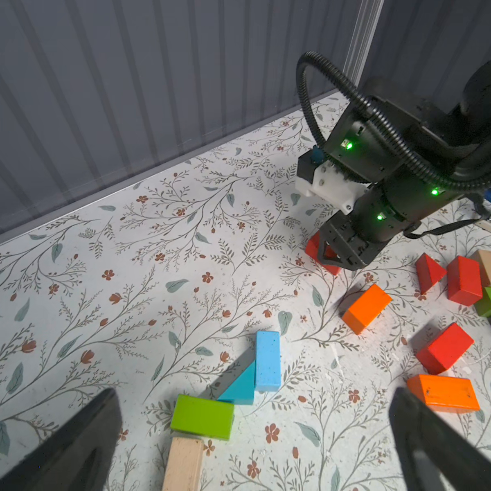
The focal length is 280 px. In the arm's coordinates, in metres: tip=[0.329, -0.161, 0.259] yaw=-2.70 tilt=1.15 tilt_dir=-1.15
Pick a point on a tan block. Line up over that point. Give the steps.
Tan block: at (183, 464)
Going straight down, the gripper lands at: (244, 455)
Offset right in the picture: about -0.057 m
Offset up in the picture: about -0.008 m
Picture right, in the arm's axes = (cos(yaw), sin(yaw)) = (cos(-2.70), sin(-2.70)) = (-0.904, -0.427)
Picture up, in the arm's axes = (-sin(yaw), cos(yaw)) = (0.427, -0.904)
Move = offset right * picture right + offset up * picture up = -0.057 * (-0.904, -0.427) + (-0.008) * (0.427, -0.904) = (0.048, 0.032) m
Goal = tip + move = (0.329, -0.161) + (0.048, 0.032) = (0.377, -0.129) m
Distance to move = sqrt(0.048^2 + 0.032^2) = 0.058 m
Already lined up (within 0.02 m)? 0.058 >= 0.02, so no
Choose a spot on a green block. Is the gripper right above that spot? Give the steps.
Green block: at (203, 417)
Going straight down, the gripper lands at: (244, 455)
Offset right in the picture: about -0.042 m
Offset up in the picture: about 0.028 m
Picture right, in the arm's axes = (cos(yaw), sin(yaw)) = (cos(-2.70), sin(-2.70)) = (-0.904, -0.427)
Picture up, in the arm's axes = (-sin(yaw), cos(yaw)) = (0.427, -0.904)
Move = offset right * picture right + offset up * picture up = -0.042 * (-0.904, -0.427) + 0.028 * (0.427, -0.904) = (0.050, -0.007) m
Goal = tip + move = (0.329, -0.161) + (0.050, -0.007) = (0.379, -0.168) m
Distance to move = sqrt(0.050^2 + (-0.007)^2) = 0.050 m
Lined up (within 0.02 m)? 0.050 >= 0.02, so no
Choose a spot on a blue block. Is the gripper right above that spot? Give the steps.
Blue block: at (268, 359)
Going straight down, the gripper lands at: (244, 455)
Offset right in the picture: about 0.025 m
Offset up in the picture: about 0.082 m
Picture right, in the arm's axes = (cos(yaw), sin(yaw)) = (cos(-2.70), sin(-2.70)) = (-0.904, -0.427)
Picture up, in the arm's axes = (-sin(yaw), cos(yaw)) = (0.427, -0.904)
Move = offset right * picture right + offset up * picture up = 0.025 * (-0.904, -0.427) + 0.082 * (0.427, -0.904) = (0.012, -0.085) m
Goal = tip + move = (0.329, -0.161) + (0.012, -0.085) = (0.341, -0.246) m
Distance to move = sqrt(0.012^2 + (-0.085)^2) = 0.086 m
Lined up (within 0.02 m)? 0.086 >= 0.02, so no
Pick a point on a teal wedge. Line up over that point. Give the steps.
Teal wedge: at (242, 384)
Going straight down, the gripper lands at: (244, 455)
Offset right in the picture: about -0.004 m
Offset up in the picture: about 0.056 m
Picture right, in the arm's axes = (cos(yaw), sin(yaw)) = (cos(-2.70), sin(-2.70)) = (-0.904, -0.427)
Picture up, in the arm's axes = (-sin(yaw), cos(yaw)) = (0.427, -0.904)
Move = offset right * picture right + offset up * picture up = -0.004 * (-0.904, -0.427) + 0.056 * (0.427, -0.904) = (0.028, -0.049) m
Goal = tip + move = (0.329, -0.161) + (0.028, -0.049) = (0.357, -0.210) m
Distance to move = sqrt(0.028^2 + (-0.049)^2) = 0.056 m
Already lined up (within 0.02 m)? 0.056 >= 0.02, so no
